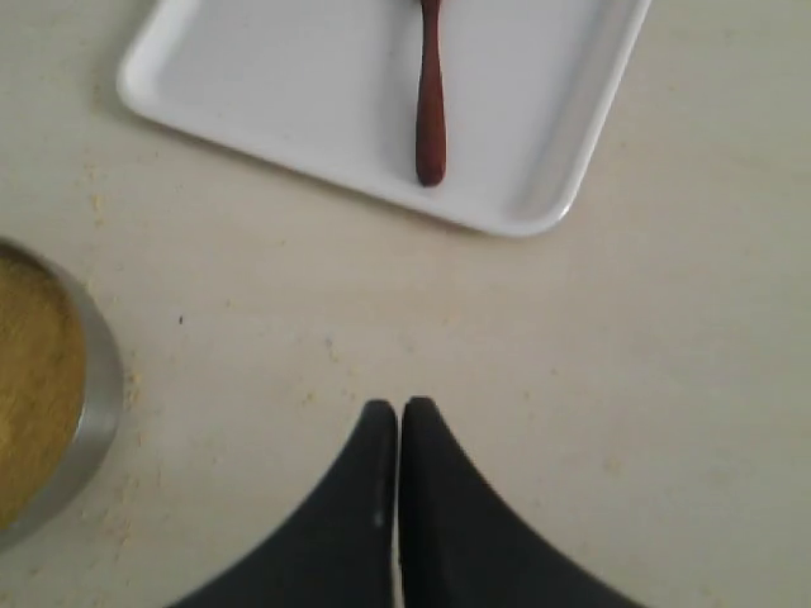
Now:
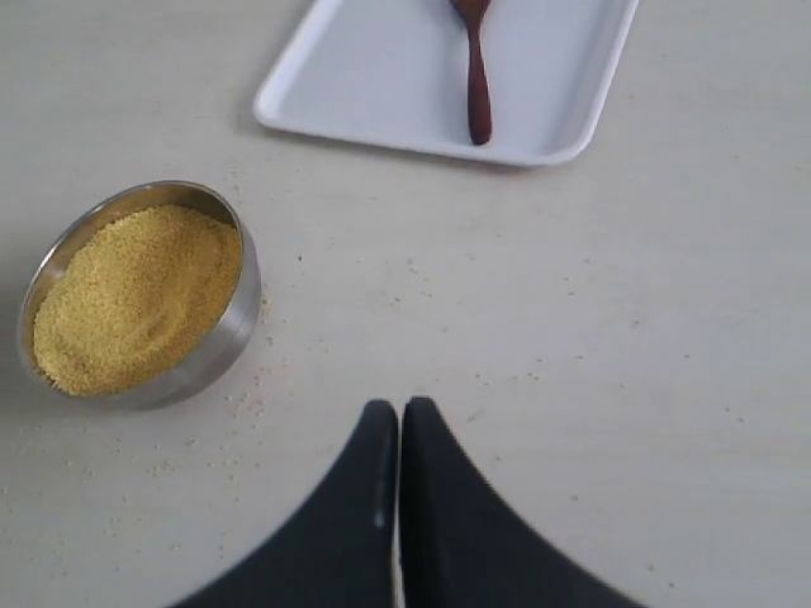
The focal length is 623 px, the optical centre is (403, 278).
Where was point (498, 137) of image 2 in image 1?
[453, 180]
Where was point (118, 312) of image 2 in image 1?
out of view
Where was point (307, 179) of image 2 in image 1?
[194, 199]
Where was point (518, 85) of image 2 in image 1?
[480, 101]
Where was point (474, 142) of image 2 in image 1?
[421, 181]
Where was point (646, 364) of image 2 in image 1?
[611, 523]
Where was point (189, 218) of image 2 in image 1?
[18, 273]
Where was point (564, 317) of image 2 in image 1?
[518, 447]
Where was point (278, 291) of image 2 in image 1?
[150, 367]
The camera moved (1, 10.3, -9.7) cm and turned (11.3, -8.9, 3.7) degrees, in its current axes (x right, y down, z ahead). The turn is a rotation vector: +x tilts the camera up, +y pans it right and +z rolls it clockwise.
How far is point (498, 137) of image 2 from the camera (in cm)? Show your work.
Same point in image 1: (453, 180)
Lens distortion: small
Without the rotation = (453, 180) rotated by (-11.3, 8.9, -3.7) degrees = (549, 297)
Parallax in y = 297 − 137 = 160 px
Pixels from centre = 297 − 278 = 19 px
Depth = (focal length × move down − pixels from centre × move ahead) ÷ parallax = (623 × 10.3 − 19 × (-9.7)) ÷ 160 = (6416.9 − (-184.3)) ÷ 160 = 6601.2 ÷ 160 = 41.3 cm
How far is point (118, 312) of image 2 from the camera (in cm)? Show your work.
Same point in image 1: out of view, so can't triangulate
Estimated depth ≈ 37.7 cm
